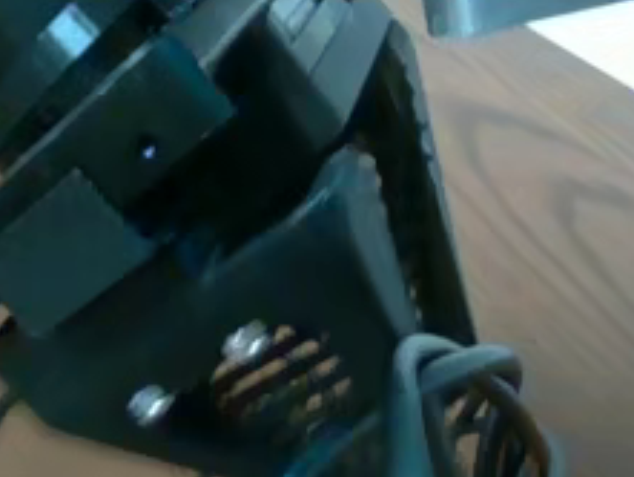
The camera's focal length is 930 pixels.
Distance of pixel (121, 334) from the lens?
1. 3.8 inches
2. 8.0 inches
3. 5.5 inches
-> 3
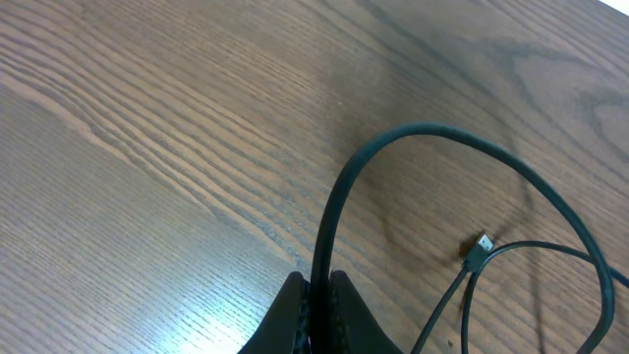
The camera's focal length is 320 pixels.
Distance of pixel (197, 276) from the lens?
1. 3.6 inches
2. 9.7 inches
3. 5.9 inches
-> 2
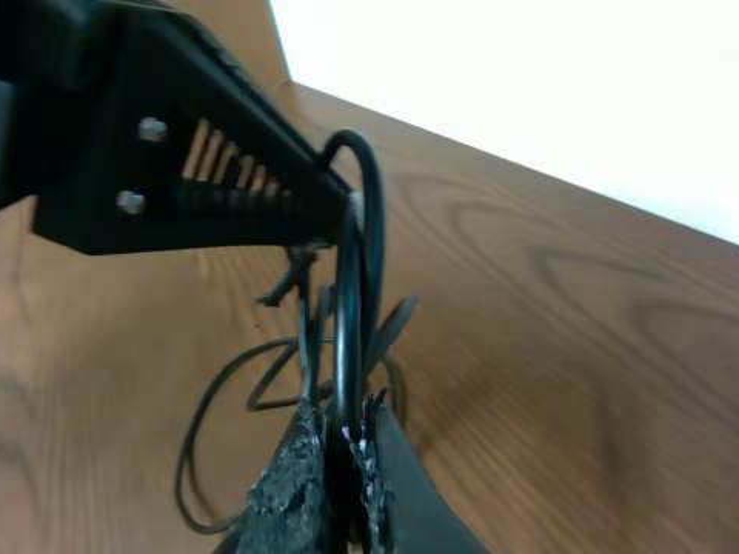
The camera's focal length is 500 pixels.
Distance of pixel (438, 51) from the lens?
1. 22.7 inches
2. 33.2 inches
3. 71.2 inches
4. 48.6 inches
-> 1
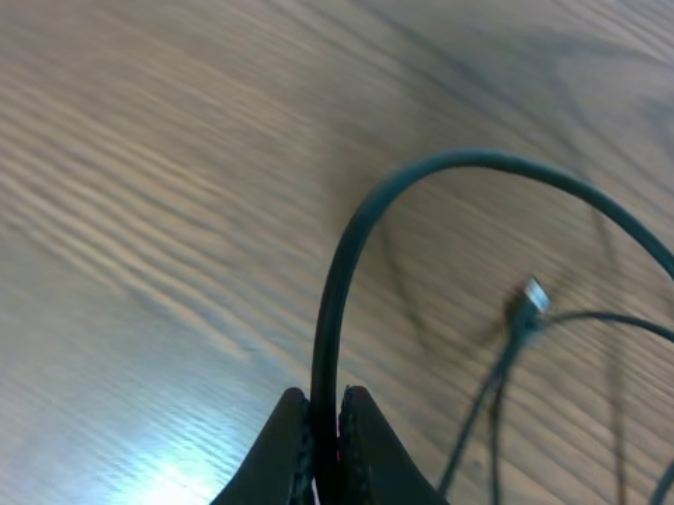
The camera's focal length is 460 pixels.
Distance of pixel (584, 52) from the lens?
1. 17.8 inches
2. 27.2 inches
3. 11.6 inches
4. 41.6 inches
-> 3
